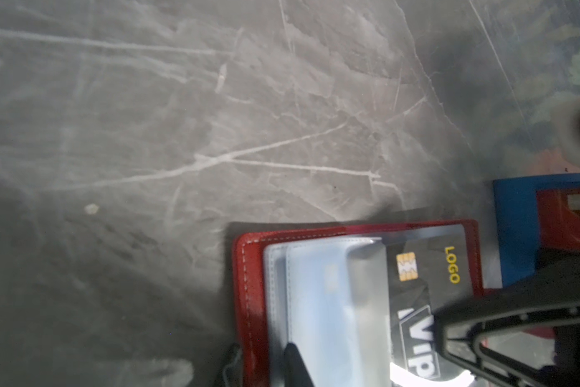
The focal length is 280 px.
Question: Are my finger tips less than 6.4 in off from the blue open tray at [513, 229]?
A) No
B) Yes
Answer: A)

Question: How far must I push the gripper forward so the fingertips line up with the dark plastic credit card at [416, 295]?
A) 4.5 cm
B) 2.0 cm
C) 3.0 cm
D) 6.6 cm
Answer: C)

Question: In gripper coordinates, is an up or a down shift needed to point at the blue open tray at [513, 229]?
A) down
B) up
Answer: A)

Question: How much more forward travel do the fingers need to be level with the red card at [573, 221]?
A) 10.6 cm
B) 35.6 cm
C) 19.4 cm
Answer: A)

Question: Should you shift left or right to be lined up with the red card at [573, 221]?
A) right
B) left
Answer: A)

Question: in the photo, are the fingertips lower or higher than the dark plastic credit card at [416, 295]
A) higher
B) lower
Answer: B)

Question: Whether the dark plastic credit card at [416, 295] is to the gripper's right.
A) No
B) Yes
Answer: B)

